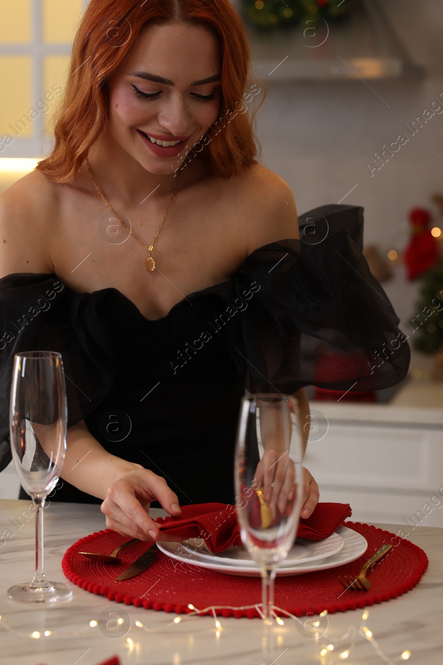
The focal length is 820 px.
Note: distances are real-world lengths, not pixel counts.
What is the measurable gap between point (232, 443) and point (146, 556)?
1.89ft

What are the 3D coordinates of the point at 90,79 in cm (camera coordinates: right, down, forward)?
(-20, -39, 127)

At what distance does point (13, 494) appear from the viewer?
240 cm

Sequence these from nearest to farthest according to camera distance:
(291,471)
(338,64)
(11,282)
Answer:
(291,471), (11,282), (338,64)

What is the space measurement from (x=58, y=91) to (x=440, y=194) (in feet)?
4.21

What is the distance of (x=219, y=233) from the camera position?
1.41 m

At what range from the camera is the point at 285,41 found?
261cm

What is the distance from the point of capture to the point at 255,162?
4.84 feet

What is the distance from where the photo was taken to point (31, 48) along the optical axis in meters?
2.54

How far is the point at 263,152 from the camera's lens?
2.85 meters

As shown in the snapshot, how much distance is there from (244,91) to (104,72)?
0.24 metres

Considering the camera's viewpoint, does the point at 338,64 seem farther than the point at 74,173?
Yes

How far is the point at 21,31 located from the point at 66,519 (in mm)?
1953

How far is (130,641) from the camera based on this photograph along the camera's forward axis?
69 cm

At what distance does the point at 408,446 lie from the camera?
2.30m

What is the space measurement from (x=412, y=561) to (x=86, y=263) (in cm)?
72

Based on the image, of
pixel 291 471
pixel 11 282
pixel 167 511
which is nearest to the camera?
pixel 291 471

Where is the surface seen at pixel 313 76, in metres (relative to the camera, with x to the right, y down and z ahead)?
(0.28, -0.78, 2.51)

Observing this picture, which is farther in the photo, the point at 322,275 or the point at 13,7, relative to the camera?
the point at 13,7

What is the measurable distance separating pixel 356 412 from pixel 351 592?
154 cm

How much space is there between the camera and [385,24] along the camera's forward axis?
260 cm

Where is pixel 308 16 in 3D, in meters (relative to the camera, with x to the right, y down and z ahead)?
(0.28, -1.00, 2.61)

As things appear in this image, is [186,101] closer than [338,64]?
Yes
